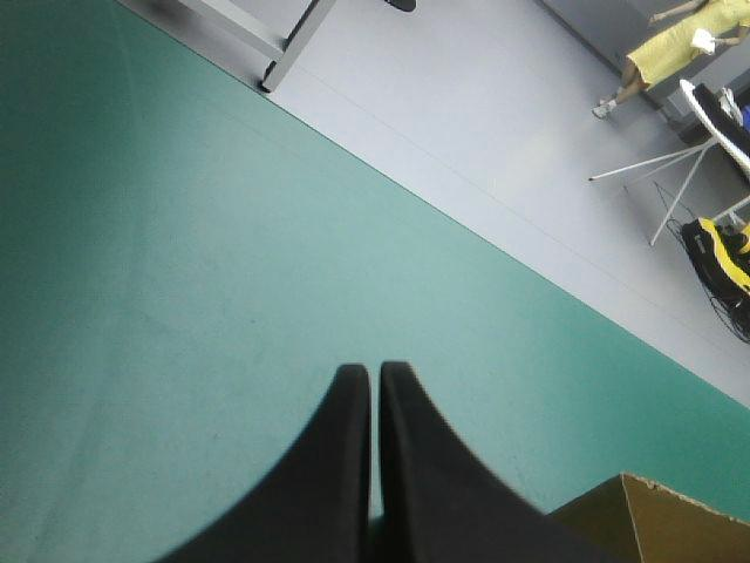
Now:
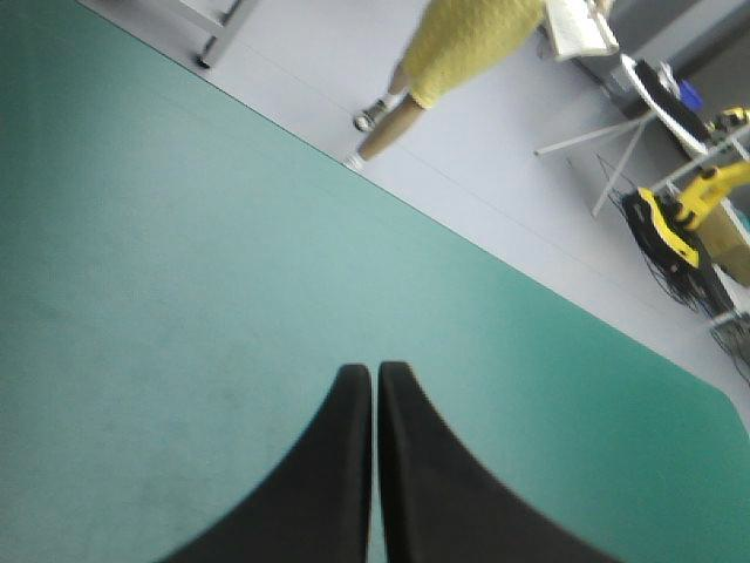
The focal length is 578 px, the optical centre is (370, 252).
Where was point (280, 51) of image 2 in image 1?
[337, 76]
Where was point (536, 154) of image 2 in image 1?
[591, 180]
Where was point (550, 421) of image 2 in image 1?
[615, 453]
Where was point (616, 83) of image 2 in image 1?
[674, 108]
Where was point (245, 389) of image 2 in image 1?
hidden
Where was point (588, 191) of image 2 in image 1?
[646, 220]
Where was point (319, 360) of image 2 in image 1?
hidden
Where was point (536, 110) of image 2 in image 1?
[590, 136]
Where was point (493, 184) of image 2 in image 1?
[546, 210]
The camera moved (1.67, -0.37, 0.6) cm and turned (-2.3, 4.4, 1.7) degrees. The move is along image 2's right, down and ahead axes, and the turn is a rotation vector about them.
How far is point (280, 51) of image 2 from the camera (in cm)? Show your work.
Same point in image 1: (337, 76)
Lens distortion: small
Corrected for the turn = (337, 76) rotated by (2.3, -4.4, -1.7) degrees = (286, 51)
Shift in x = 286 - 280 = 6 px, too small to triangulate
Estimated depth ≈ 231.8 cm
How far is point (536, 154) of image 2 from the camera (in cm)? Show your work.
Same point in image 1: (591, 180)
Lens distortion: small
Corrected for the turn = (591, 180) rotated by (2.3, -4.4, -1.7) degrees = (540, 153)
Shift in x = 540 - 536 = 4 px, too small to triangulate
Estimated depth ≈ 361.1 cm
